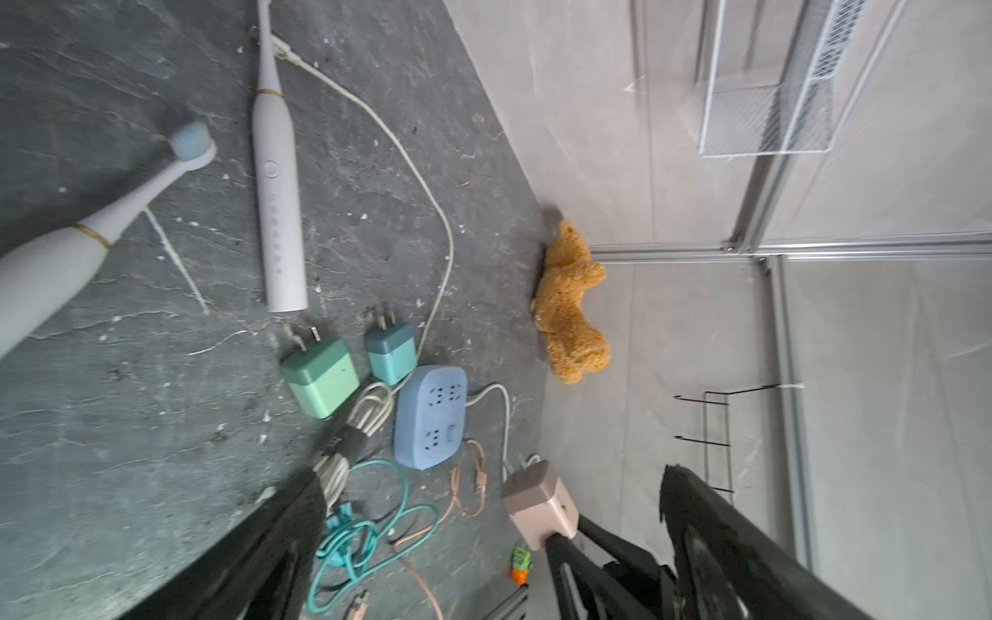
From the fingertips, the distance to the pink adapter comes to 16.9 centimeters.
